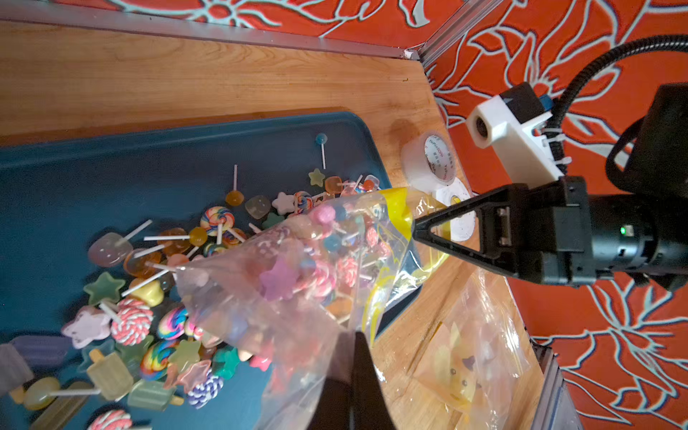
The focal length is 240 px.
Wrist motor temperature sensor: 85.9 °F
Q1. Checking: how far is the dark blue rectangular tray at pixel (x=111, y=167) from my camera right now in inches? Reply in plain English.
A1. The camera is 7.7 inches from the dark blue rectangular tray at pixel (x=111, y=167).

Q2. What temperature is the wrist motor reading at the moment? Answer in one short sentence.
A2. The wrist motor is reading 85.9 °F.

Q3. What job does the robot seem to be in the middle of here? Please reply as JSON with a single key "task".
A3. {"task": "bagging small candy-shaped pieces in a clear plastic bag"}

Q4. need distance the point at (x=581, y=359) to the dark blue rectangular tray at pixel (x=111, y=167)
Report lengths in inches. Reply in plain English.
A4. 34.4 inches or so.

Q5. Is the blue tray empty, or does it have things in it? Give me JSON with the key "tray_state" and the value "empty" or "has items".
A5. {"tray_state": "has items"}

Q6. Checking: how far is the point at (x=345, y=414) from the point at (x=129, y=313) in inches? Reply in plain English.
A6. I get 7.1 inches.

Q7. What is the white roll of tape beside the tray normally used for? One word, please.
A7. Sticking

